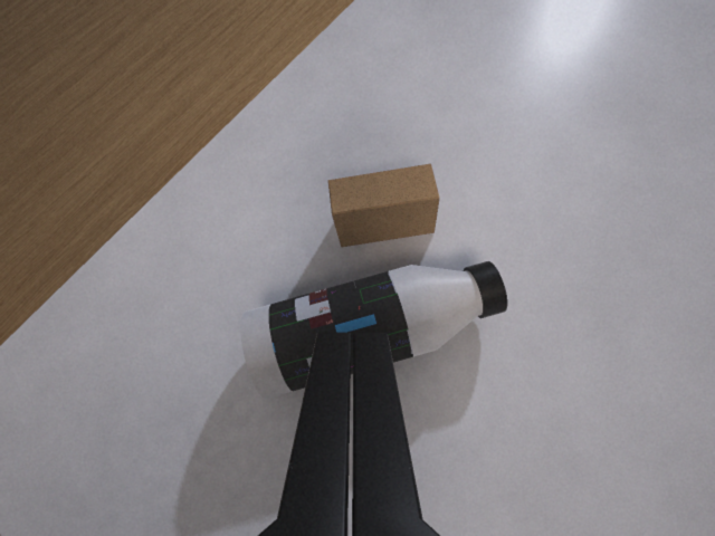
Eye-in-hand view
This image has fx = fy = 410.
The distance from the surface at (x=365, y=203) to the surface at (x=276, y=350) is 97 mm.
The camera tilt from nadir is 25 deg.
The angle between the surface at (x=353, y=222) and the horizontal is 90 deg.
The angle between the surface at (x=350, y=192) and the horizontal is 0 deg.
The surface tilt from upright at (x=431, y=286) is 66 deg.
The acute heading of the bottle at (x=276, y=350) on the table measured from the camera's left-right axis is 15 deg.
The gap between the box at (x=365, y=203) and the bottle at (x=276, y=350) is 34 mm.
